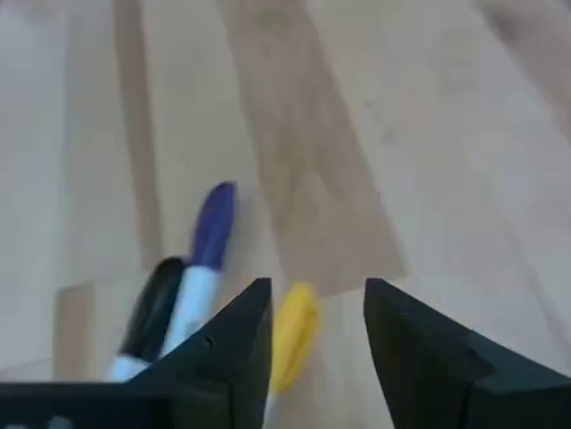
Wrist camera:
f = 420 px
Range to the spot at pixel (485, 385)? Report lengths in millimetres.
About 56 millimetres.

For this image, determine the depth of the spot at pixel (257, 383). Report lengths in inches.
About 3.1 inches.

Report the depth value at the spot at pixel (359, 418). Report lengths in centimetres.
About 13.4 centimetres.

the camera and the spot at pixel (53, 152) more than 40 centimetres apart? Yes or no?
No.

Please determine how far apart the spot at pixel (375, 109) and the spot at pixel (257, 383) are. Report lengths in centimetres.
About 14.9 centimetres.

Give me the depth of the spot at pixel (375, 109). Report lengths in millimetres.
About 195 millimetres.

